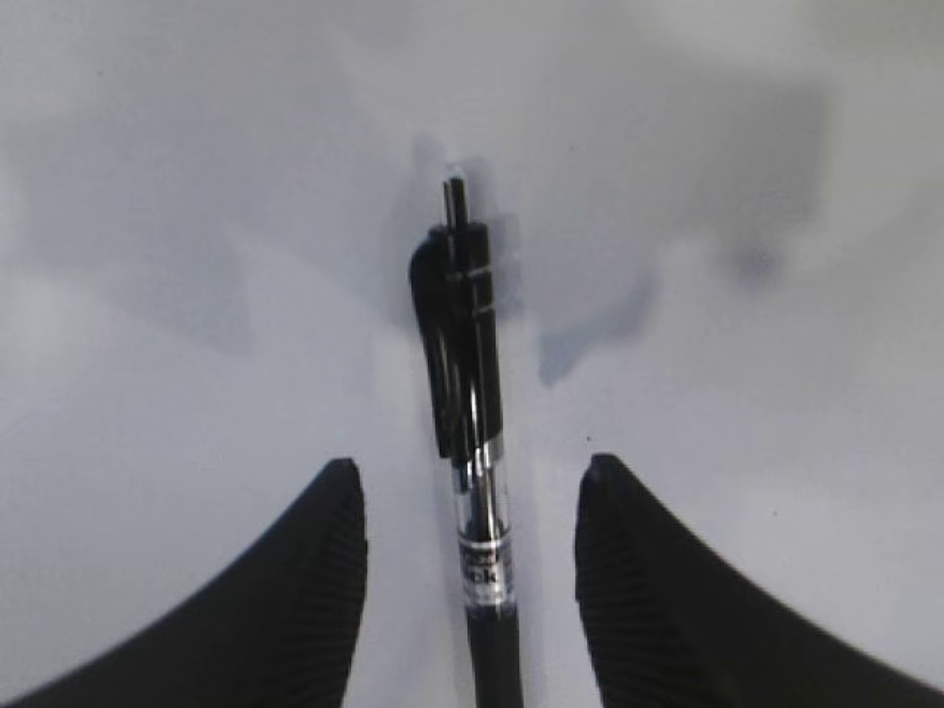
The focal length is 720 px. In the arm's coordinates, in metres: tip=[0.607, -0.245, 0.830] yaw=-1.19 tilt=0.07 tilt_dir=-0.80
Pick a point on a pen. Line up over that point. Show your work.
Pen: at (469, 443)
Spot straight below the gripper: (457, 406)
Error right in the image ≈ 0.002 m
Error up in the image ≈ -0.008 m
Image right, in the arm's axes = (cos(yaw), sin(yaw)) = (cos(-1.19), sin(-1.19)) = (0.372, -0.928)
Image up, in the arm's axes = (-sin(yaw), cos(yaw)) = (0.928, 0.372)
Move = error right × image right + error up × image up = 0.002 × (0.372, -0.928) + (-0.008) × (0.928, 0.372) = (-0.007, -0.005) m
Target = tip + move = (0.607, -0.245) + (-0.007, -0.005) = (0.600, -0.250) m
Distance to move = √((-0.007)² + (-0.005)²) = 0.009 m
Already lined up (within 0.02 m)? 0.009 < 0.02, so yes
